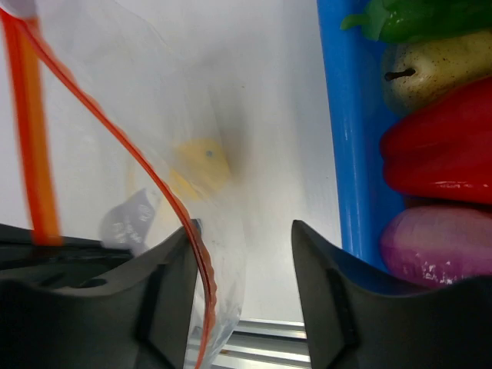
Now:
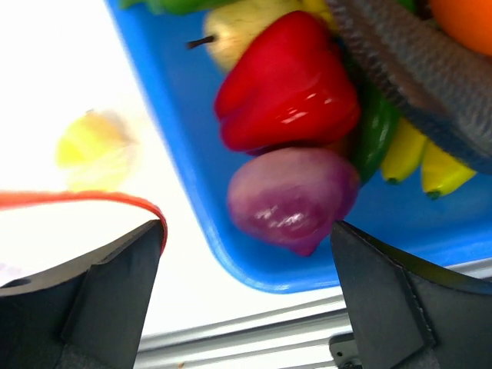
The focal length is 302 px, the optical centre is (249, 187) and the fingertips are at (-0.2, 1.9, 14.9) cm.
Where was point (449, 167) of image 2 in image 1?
out of view
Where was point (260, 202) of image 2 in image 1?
[440, 259]
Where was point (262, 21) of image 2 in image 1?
[467, 65]
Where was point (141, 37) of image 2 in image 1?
[350, 61]
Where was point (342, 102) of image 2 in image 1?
out of view
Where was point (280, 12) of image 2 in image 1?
[487, 59]
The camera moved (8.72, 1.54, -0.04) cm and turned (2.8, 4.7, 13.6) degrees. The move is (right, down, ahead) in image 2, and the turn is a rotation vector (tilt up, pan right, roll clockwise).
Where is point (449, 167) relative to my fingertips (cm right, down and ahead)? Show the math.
In image 1: out of view, so can't triangulate
Depth by eye ≈ 17.5 cm
Right of the camera ≈ 11.8 cm
Down from the camera ≈ -1.2 cm
From the fingertips = (right, down, depth) − fingertips = (11.8, -1.2, 17.5) − (-0.2, 1.9, 14.9) = (12.0, -3.1, 2.6) cm
Would closing now pinch that exact spot? no
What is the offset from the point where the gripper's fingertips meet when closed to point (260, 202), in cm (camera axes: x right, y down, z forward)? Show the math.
In image 1: (440, 259)
Lens distortion: small
With the camera's turn undone = (440, 259) rotated by (-2.8, -4.7, -13.6) degrees = (421, 228)
Parallax in x = 421 − 260 = 161 px
Pixels from centre = 421 − 249 = 172 px
Depth = (focal length × move right − pixels from centre × move ahead) ÷ parallax = (302 × 8.72 − 172 × (-0.04)) ÷ 161 = (2633.44 − (-6.88)) ÷ 161 = 2640.32 ÷ 161 = 16.4 cm
Right of the camera = (x − centre x) × depth ÷ focal length = (260 − 249) × 16.4 ÷ 302 = 0.6 cm
Down from the camera = (y − centre y) × depth ÷ focal length = (202 − 187) × 16.4 ÷ 302 = 0.8 cm
From the fingertips = (right, down, depth) − fingertips = (0.6, 0.8, 16.4) − (-0.2, 1.9, 14.9) = (0.8, -1.1, 1.5) cm
Would closing now pinch that exact spot? no
